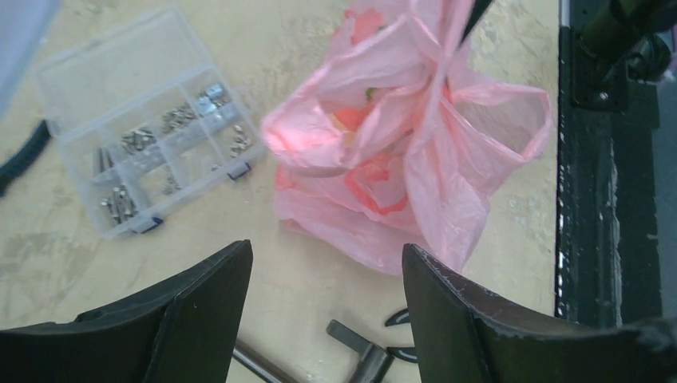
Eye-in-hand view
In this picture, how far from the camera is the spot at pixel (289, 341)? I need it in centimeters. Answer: about 37 centimeters
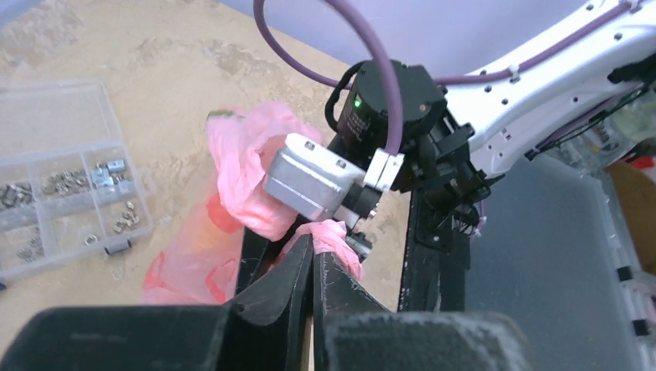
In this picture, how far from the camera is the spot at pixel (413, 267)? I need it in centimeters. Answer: about 54 centimeters
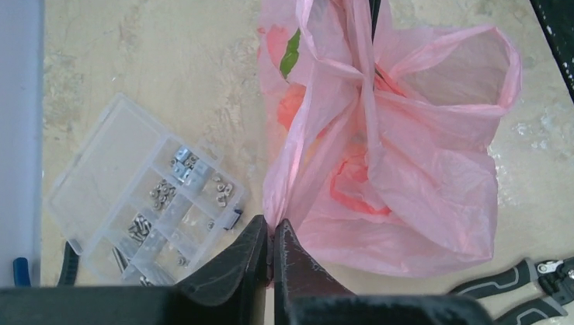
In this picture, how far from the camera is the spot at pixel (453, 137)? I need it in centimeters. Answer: about 23 centimeters
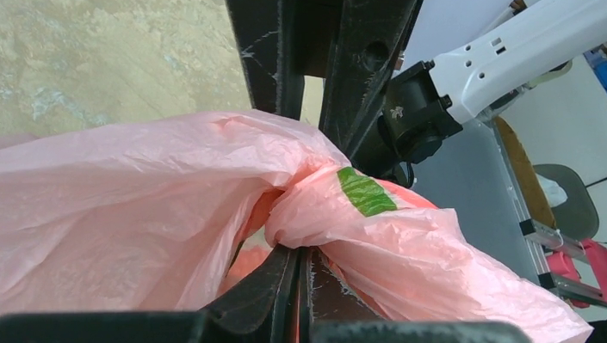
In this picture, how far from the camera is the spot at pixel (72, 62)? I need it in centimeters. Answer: about 32 centimeters
